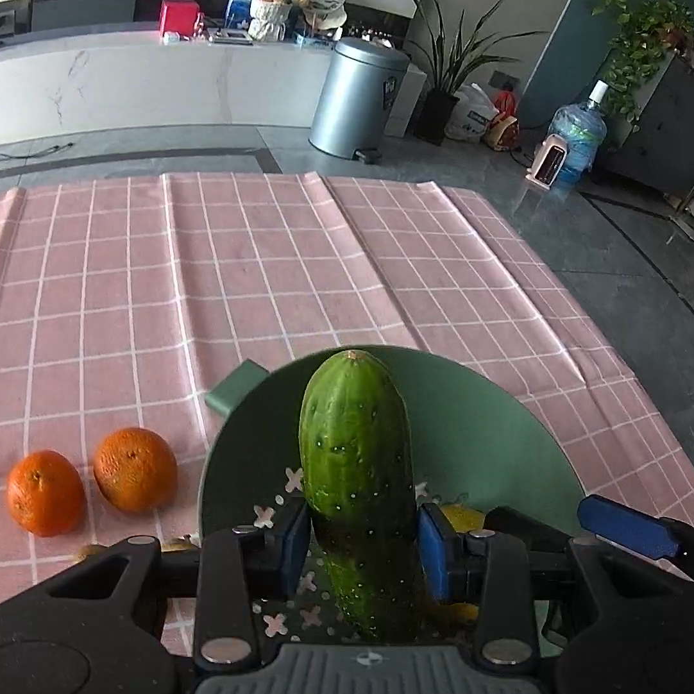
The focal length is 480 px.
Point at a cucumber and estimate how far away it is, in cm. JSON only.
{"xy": [353, 424], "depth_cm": 12.2}
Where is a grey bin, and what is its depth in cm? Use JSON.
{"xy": [363, 77], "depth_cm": 122.8}
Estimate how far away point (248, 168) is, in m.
1.269
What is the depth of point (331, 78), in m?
1.280
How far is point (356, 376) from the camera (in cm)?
12.2
